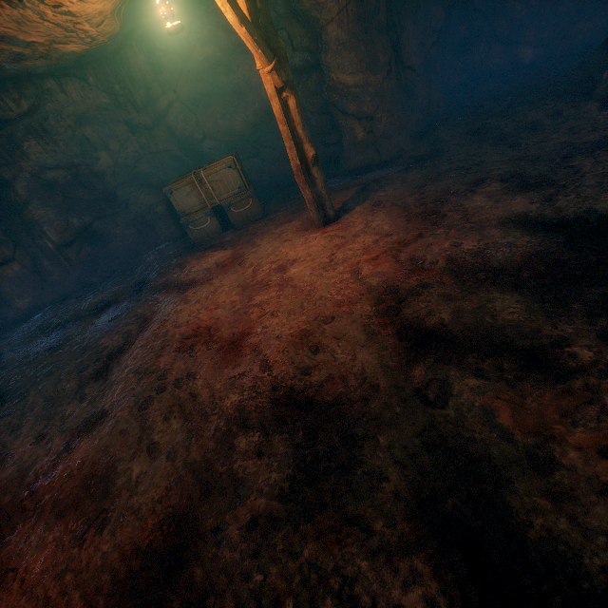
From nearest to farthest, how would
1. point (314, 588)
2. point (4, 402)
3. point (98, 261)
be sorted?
point (314, 588), point (4, 402), point (98, 261)

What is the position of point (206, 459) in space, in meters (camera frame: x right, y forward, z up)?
(-0.88, 2.76, -1.41)

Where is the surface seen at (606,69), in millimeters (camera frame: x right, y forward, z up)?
(7099, 7133, 5494)

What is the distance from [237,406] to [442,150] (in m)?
7.90

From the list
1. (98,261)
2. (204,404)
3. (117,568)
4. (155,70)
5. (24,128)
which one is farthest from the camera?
(98,261)

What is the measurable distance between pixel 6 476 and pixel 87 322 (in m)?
3.94

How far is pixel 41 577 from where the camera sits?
2.42 meters

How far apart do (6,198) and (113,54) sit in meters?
5.26

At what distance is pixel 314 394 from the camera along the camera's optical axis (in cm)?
297

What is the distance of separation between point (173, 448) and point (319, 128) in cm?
1043

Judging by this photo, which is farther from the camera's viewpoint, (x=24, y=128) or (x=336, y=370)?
(x=24, y=128)

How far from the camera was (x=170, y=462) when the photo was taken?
9.33ft

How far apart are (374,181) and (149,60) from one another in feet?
25.1

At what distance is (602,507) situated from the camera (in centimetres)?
161

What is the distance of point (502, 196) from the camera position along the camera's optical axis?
15.1 ft

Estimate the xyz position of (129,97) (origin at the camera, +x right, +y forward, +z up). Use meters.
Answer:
(-5.34, 9.31, 6.33)

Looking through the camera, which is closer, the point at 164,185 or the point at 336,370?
the point at 336,370

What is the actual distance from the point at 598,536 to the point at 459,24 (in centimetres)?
1751

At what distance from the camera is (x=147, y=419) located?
3.37 metres

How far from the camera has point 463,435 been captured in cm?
215

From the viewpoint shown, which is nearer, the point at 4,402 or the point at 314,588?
the point at 314,588

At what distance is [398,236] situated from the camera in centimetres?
488

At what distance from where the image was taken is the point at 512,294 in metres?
3.10
